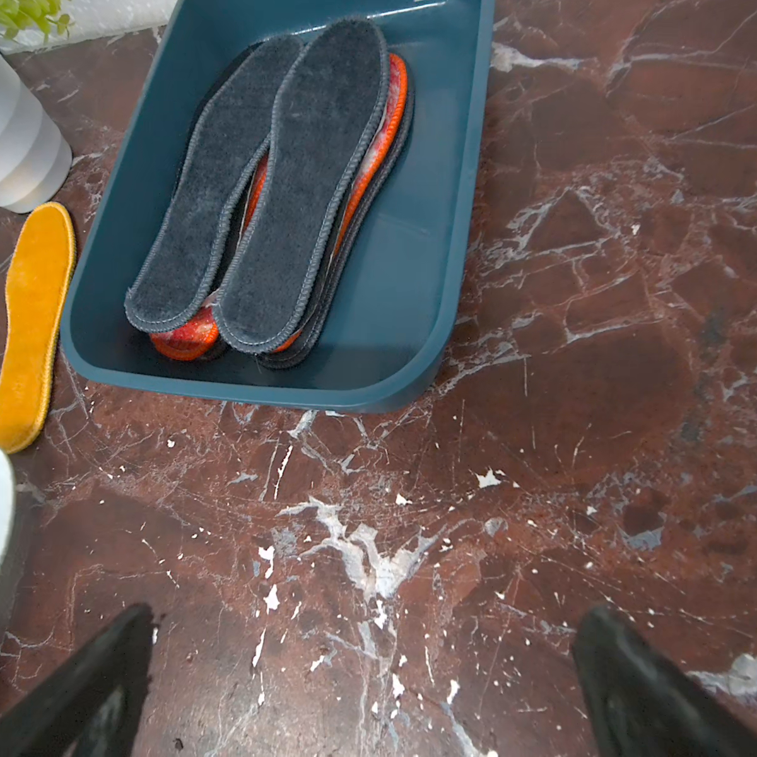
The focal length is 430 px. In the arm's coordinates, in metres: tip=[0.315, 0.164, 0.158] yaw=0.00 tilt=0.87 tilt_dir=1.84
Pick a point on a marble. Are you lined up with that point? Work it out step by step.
Marble: at (650, 450)
Going straight down, the gripper lands at: (446, 586)
Gap right in the picture: about 0.107 m
Gap up in the picture: about 0.062 m
Picture right, in the arm's axes = (cos(yaw), sin(yaw)) = (cos(0.00), sin(0.00)) = (1.000, 0.000)
Picture up, in the arm's axes = (-sin(yaw), cos(yaw)) = (0.000, 1.000)
Move = gap right * picture right + gap up * picture up = 0.107 * (1.000, 0.000) + 0.062 * (0.000, 1.000) = (0.107, 0.062) m
Goal = tip + move = (0.315, 0.164) + (0.107, 0.062) = (0.422, 0.226) m
Distance to move = sqrt(0.107^2 + 0.062^2) = 0.124 m
Lined up (within 0.02 m)? 0.124 >= 0.02, so no
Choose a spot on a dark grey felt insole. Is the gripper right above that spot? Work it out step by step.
Dark grey felt insole: at (230, 137)
Going straight down, the gripper lands at: (446, 586)
Gap right in the picture: about -0.137 m
Gap up in the picture: about 0.288 m
Picture right, in the arm's axes = (cos(yaw), sin(yaw)) = (cos(0.00), sin(0.00)) = (1.000, 0.000)
Picture up, in the arm's axes = (-sin(yaw), cos(yaw)) = (0.000, 1.000)
Move = gap right * picture right + gap up * picture up = -0.137 * (1.000, 0.000) + 0.288 * (0.000, 1.000) = (-0.137, 0.288) m
Goal = tip + move = (0.315, 0.164) + (-0.137, 0.288) = (0.178, 0.452) m
Distance to move = sqrt((-0.137)^2 + 0.288^2) = 0.319 m
Lined up (within 0.02 m)? 0.319 >= 0.02, so no
